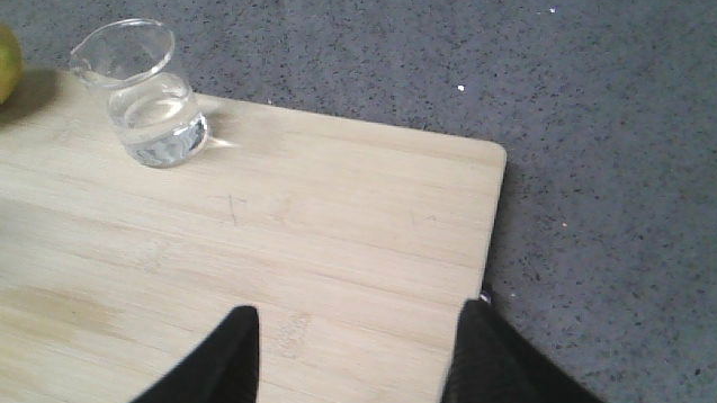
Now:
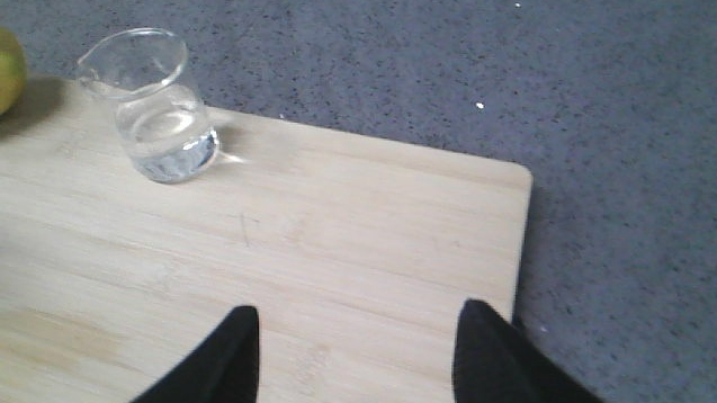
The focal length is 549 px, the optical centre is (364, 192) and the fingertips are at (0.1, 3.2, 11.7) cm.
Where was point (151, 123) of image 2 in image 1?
[142, 110]
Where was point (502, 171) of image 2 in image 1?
[479, 150]
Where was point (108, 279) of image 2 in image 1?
[103, 258]
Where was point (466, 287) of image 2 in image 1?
[440, 257]
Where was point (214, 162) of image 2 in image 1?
[204, 147]
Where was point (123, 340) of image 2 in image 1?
[117, 313]
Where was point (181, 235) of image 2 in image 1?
[172, 216]
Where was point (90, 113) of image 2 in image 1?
[84, 102]
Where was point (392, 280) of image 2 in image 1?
[371, 253]
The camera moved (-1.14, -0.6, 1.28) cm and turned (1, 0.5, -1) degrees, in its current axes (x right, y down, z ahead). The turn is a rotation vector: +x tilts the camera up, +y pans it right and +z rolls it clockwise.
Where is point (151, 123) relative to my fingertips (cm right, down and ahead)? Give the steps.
Match in image 1: (142, 110)
Lens distortion: small
Corrected for the turn = (142, 110) rotated by (-1, -0.5, 1) degrees = (138, 116)
Shift in x = 138 − 151 = -13 px
Pixels from centre = 138 − 364 = -226 px
Depth = (focal length × move right − pixels from centre × move ahead) ÷ shift = (549 × (-1.14) − (-226) × 1.28) ÷ (-13) = (-625.86 − (-289.28)) ÷ (-13) = -336.58 ÷ (-13) = 25.9 cm
Right of the camera ≈ -9.9 cm
Down from the camera ≈ -3.2 cm
Offset = (right, down, depth) − fingertips = (-9.9, -3.2, 25.9) − (0.1, 3.2, 11.7) = (-10.0, -6.4, 14.2) cm
Between the fingers? no
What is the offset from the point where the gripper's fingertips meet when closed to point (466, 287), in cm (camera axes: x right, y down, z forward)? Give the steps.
Match in image 1: (440, 257)
Lens distortion: small
Corrected for the turn = (440, 257) rotated by (-1, -0.5, 1) degrees = (434, 268)
Shift in x = 434 − 466 = -32 px
Pixels from centre = 434 − 364 = 70 px
Depth = (focal length × move right − pixels from centre × move ahead) ÷ shift = (549 × (-1.14) − 70 × 1.28) ÷ (-32) = (-625.86 − 89.6) ÷ (-32) = -715.46 ÷ (-32) = 22.4 cm
Right of the camera = (x − centre x) × depth ÷ focal length = (466 − 364) × 22.4 ÷ 549 = 4.2 cm
Down from the camera = (y − centre y) × depth ÷ focal length = (287 − 192) × 22.4 ÷ 549 = 3.9 cm
Offset = (right, down, depth) − fingertips = (4.2, 3.9, 22.4) − (0.1, 3.2, 11.7) = (4.1, 0.7, 10.7) cm
Between the fingers? no
